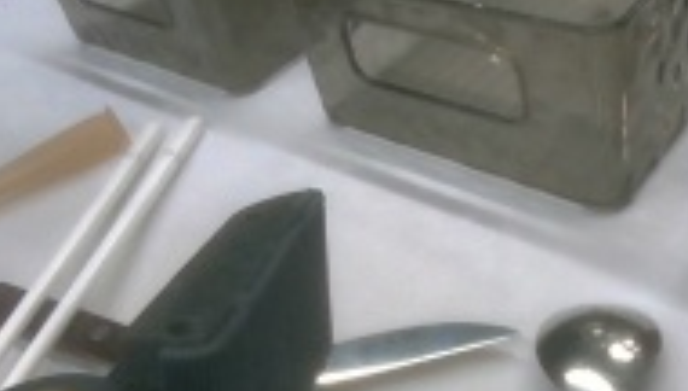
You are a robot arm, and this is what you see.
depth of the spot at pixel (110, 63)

Somewhere near 46.0 centimetres.

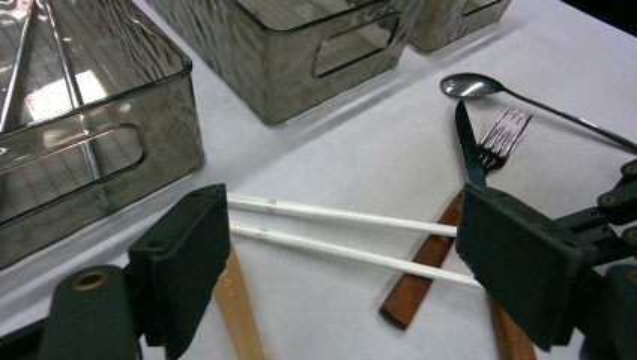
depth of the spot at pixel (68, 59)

Somewhere near 24.8 centimetres.

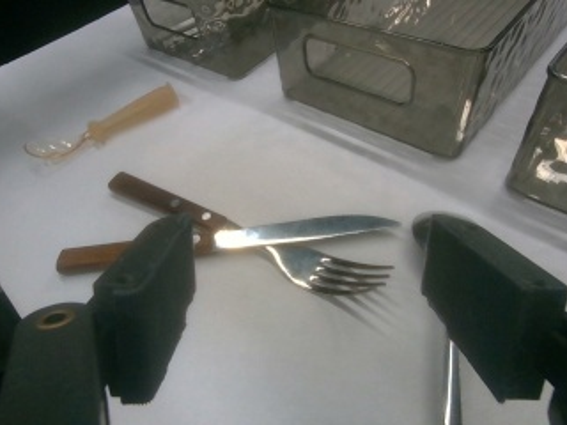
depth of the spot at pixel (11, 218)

Somewhere near 27.3 centimetres.

